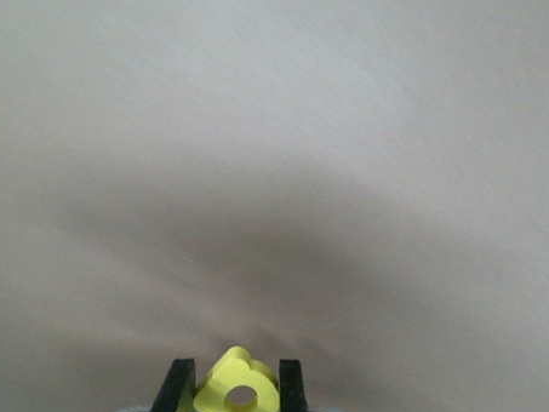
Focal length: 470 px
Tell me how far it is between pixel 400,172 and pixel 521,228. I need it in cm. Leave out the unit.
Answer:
5.6
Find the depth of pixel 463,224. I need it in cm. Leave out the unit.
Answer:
19.5
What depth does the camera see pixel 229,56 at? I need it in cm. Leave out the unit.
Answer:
18.6
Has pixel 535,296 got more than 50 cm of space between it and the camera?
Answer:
no
